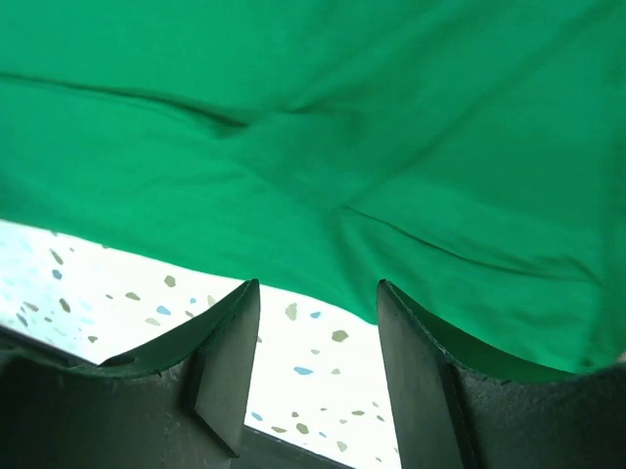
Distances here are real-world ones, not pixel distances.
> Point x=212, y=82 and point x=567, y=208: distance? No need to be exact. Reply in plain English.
Looks like 19 cm.
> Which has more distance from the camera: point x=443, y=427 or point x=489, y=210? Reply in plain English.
Point x=489, y=210 lies farther out.
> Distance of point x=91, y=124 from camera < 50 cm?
yes
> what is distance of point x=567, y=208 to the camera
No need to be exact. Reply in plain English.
18 cm, roughly.
